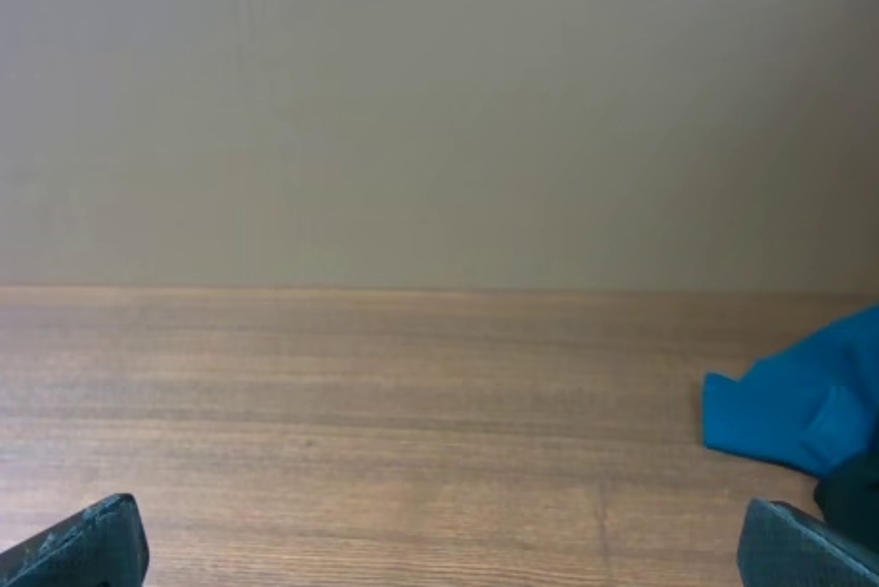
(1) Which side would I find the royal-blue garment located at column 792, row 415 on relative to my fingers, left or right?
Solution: right
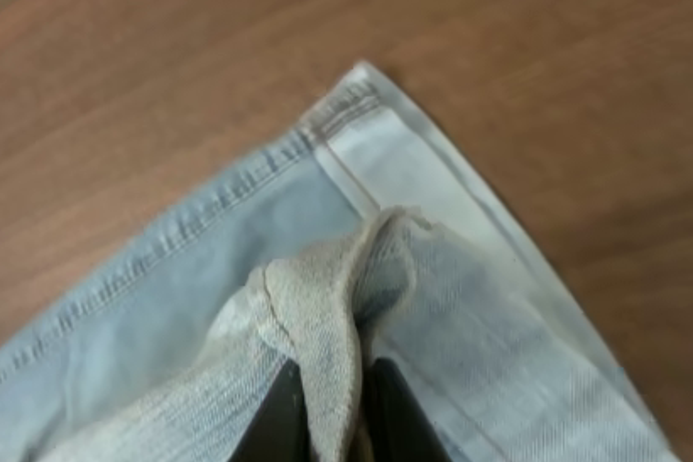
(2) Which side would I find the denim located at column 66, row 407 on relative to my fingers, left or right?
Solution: left
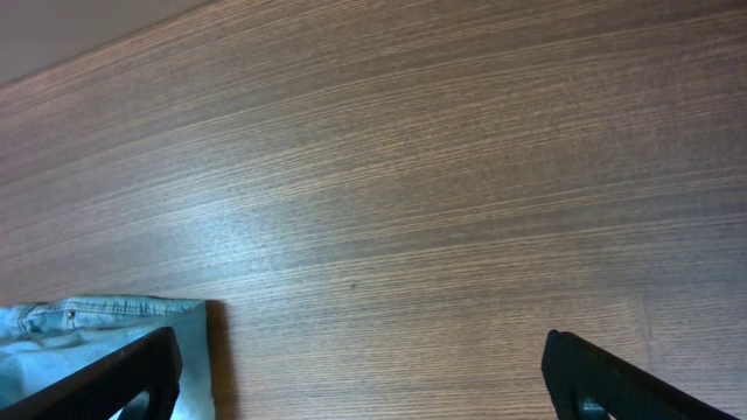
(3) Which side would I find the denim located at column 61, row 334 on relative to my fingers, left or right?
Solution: left
